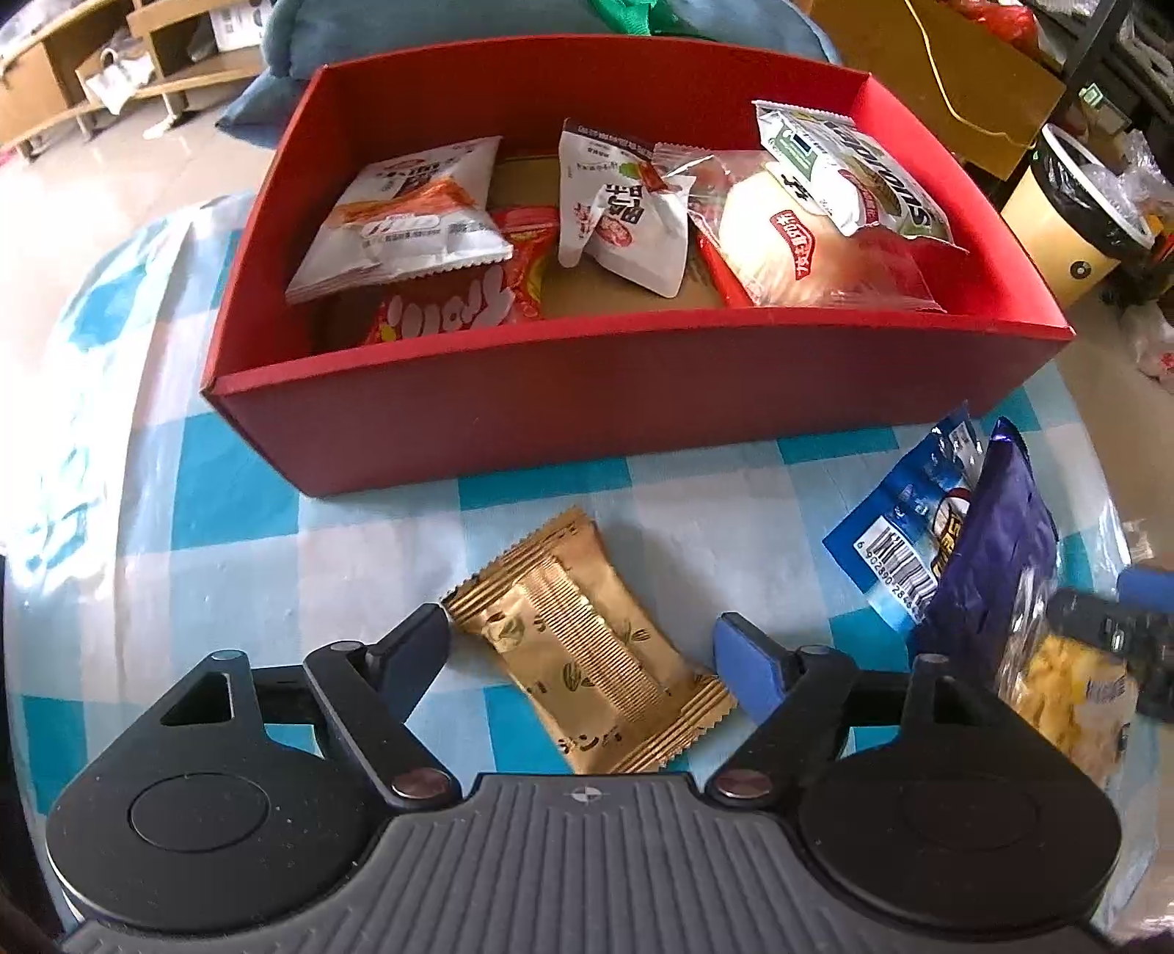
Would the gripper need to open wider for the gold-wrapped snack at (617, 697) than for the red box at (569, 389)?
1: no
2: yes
1
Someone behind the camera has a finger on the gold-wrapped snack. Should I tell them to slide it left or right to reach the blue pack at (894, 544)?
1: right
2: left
1
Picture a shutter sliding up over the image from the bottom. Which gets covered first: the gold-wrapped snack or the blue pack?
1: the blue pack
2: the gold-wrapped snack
2
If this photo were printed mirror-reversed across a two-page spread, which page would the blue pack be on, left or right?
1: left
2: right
1
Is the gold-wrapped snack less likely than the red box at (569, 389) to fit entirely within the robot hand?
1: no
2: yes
1
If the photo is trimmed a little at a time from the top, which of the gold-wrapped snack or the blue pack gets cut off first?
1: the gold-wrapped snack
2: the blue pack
2
